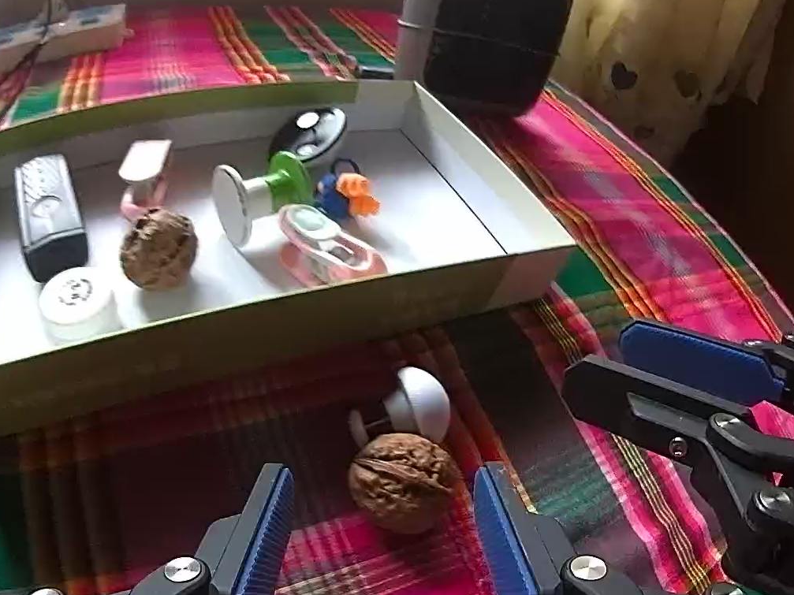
the brown nut near (403, 478) how wide
Answer:
0.029m
What's the as-the-crow-flies distance from the white cap near (78, 301) to the brown nut near (403, 478)?
Answer:
0.116m
Farther one, the white cap near (78, 301) or the box near (464, 236)?
Answer:
the box
